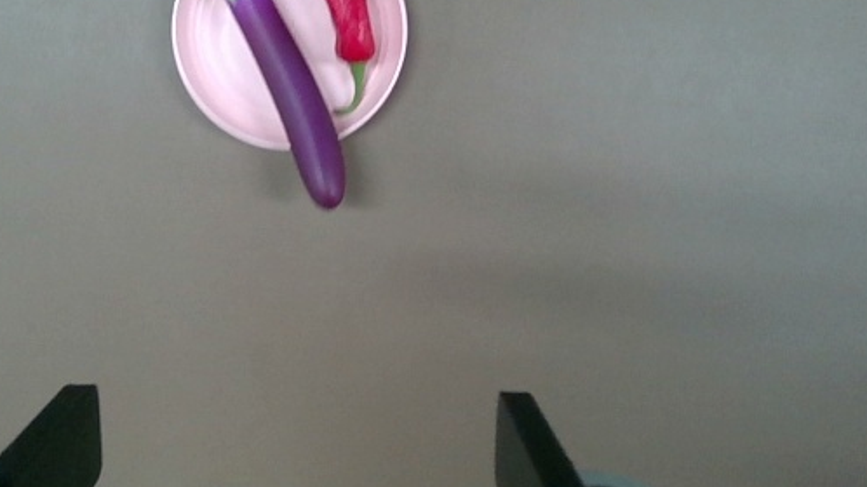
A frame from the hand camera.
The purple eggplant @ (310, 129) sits 390 millimeters from the gripper's fingertips.
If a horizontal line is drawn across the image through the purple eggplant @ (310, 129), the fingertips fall below it.
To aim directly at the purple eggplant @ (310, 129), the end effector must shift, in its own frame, up.
